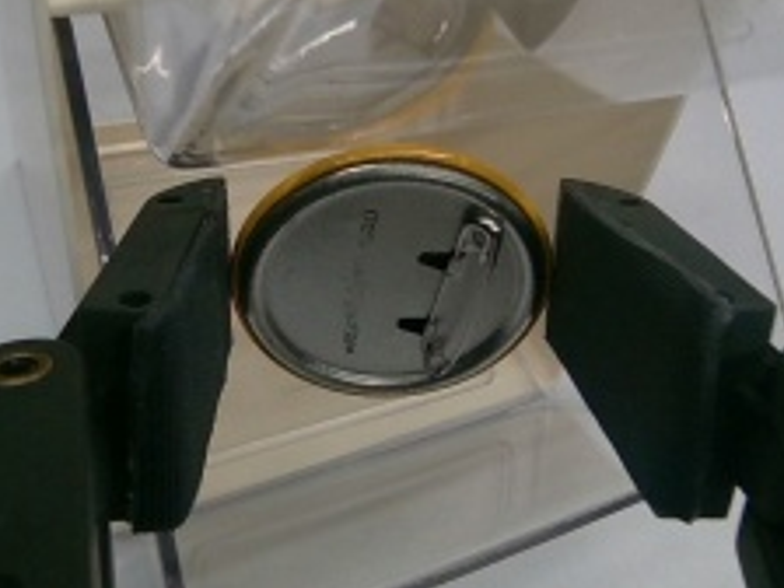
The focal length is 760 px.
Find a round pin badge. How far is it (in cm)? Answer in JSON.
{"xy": [397, 274], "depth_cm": 10.7}
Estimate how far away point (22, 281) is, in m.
0.219
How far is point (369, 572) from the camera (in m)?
0.191
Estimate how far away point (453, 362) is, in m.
0.113
